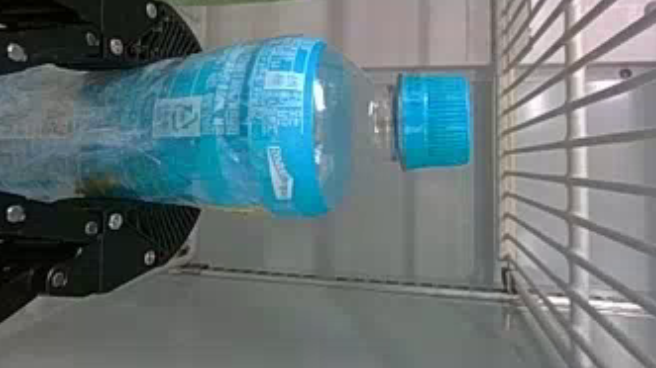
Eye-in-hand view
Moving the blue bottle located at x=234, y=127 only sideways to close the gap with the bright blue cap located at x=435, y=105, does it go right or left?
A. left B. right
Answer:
B. right
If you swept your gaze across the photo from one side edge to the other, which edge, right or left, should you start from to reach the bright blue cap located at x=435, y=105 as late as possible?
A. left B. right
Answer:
A. left
